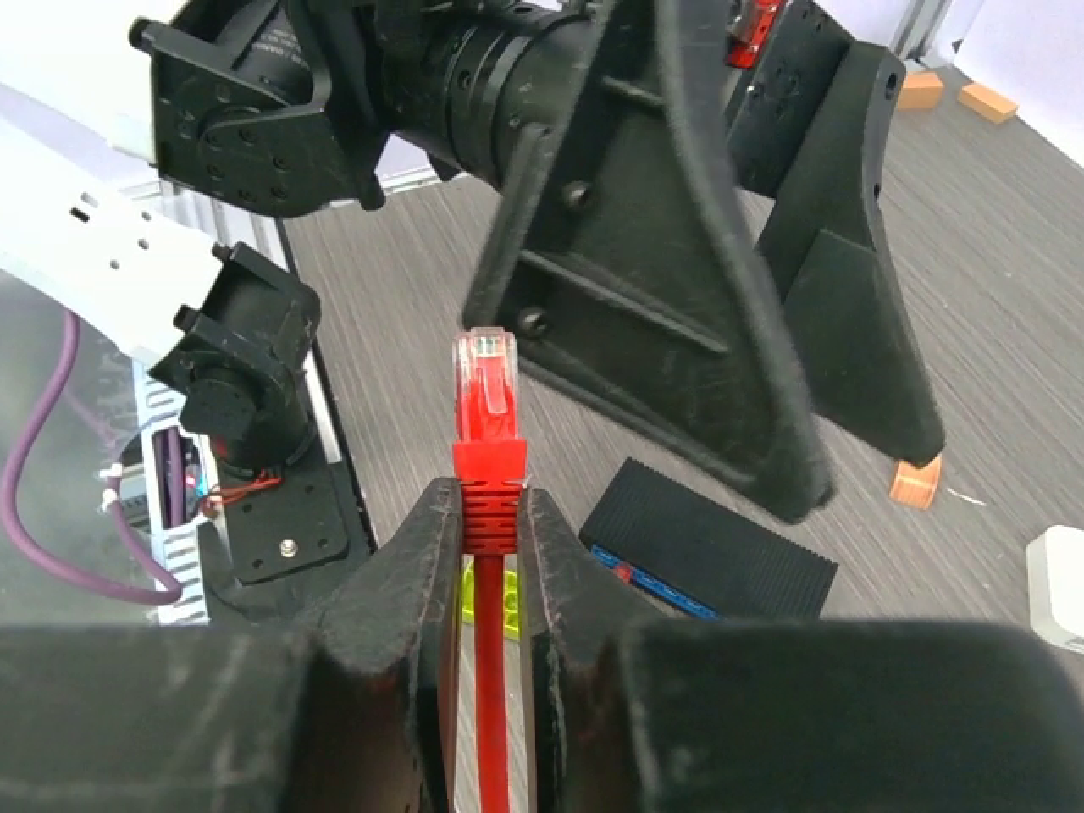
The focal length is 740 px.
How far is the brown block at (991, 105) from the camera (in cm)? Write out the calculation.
Physical size: about 5.3 cm
Edges: (962, 90), (1011, 116)
Apparent size = sqrt((1011 - 962)^2 + (116 - 90)^2) = 55 px
Distance from the camera = focal length * physical size / apparent size = 740 * 5.3 / 55 = 71.3 cm
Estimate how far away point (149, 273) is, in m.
0.36
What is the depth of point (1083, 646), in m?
0.42
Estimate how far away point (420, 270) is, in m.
0.60
